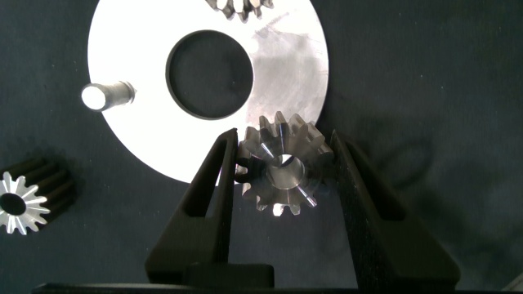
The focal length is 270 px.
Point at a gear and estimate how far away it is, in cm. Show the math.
Pixel: (286, 153)
Opposite edges: (239, 148), (321, 177)
Apparent span = √((321 - 239)² + (177 - 148)²) = 87 px
Real span ≈ 3.6 cm
Depth = focal length · real span / apparent span = 270 · 3.6 / 87 = 11.2 cm
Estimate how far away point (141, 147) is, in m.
0.16
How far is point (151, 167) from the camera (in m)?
0.17
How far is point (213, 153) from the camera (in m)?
0.10
